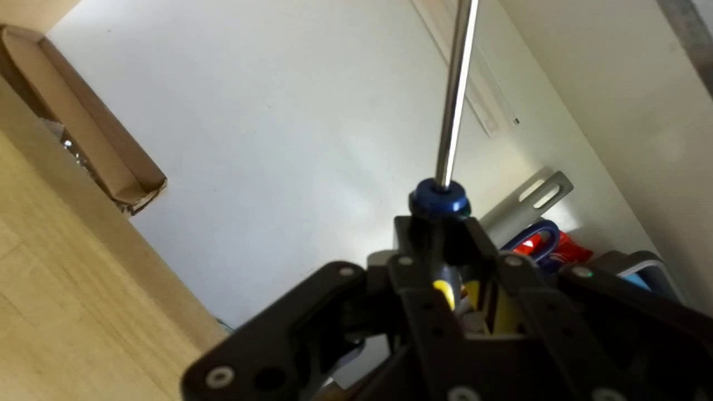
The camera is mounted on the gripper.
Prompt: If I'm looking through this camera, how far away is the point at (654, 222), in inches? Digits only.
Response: 12.5

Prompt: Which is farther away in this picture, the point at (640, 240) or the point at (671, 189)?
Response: point at (640, 240)

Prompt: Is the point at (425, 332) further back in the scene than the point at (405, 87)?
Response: no

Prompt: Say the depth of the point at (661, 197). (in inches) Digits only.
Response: 11.3

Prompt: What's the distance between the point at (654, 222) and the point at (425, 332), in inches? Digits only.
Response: 12.4

